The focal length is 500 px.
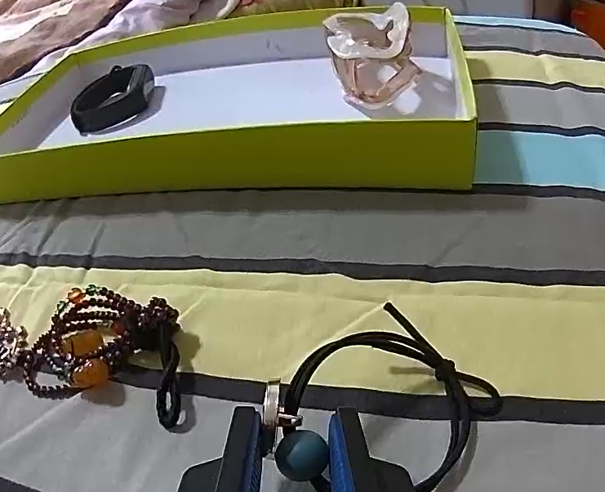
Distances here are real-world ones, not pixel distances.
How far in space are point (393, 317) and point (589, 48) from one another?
0.283 metres

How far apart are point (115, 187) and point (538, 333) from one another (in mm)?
197

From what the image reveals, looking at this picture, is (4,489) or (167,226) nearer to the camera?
(4,489)

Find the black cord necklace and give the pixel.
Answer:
[401,377]

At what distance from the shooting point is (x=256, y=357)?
158 mm

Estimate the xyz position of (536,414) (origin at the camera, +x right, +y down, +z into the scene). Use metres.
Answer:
(0.068, 0.047, 0.127)

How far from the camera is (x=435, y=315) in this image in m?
0.159

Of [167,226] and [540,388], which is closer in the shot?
[540,388]

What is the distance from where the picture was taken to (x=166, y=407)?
14.8 centimetres

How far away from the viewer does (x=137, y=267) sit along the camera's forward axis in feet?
0.648

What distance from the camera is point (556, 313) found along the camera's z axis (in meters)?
0.151

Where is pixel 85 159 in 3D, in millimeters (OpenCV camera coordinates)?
(-103, -43, 222)

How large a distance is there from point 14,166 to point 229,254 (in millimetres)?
137

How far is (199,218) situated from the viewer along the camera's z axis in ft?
0.701

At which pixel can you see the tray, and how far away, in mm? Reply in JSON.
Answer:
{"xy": [228, 157], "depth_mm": 210}

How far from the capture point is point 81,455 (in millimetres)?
139

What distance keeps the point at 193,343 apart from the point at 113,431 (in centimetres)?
4.0

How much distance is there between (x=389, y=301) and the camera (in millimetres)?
166

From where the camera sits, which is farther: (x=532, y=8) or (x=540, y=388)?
(x=532, y=8)
